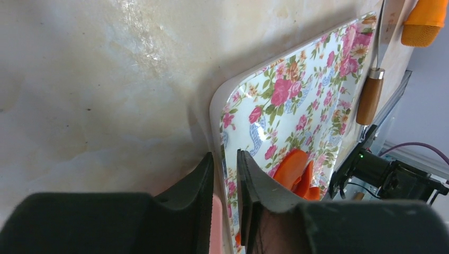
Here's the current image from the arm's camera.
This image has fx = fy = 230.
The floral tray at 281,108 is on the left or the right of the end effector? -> right
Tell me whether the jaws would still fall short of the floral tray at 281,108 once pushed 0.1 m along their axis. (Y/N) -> N
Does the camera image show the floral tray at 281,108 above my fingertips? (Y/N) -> Y
